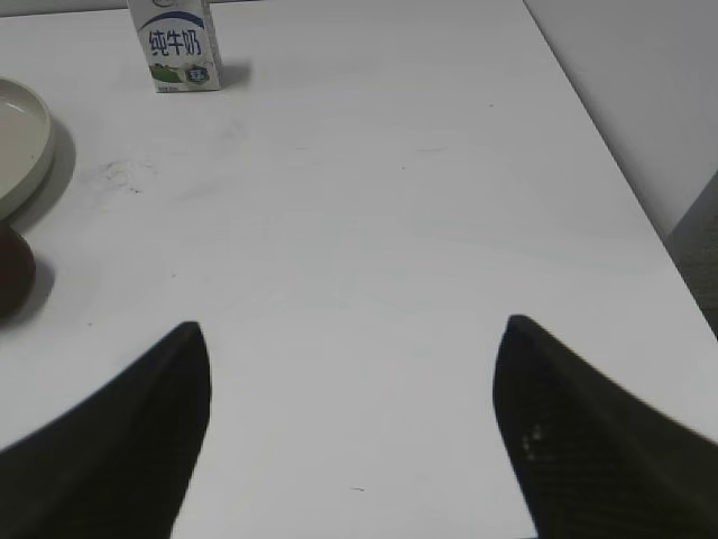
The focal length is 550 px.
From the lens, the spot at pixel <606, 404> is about 8.6 centimetres away.
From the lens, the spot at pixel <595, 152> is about 47.6 centimetres away.
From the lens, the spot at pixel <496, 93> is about 53.7 centimetres away.
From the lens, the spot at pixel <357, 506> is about 31.6 centimetres away.
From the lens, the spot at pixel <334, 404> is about 35.3 centimetres away.
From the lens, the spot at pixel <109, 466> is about 7.1 centimetres away.
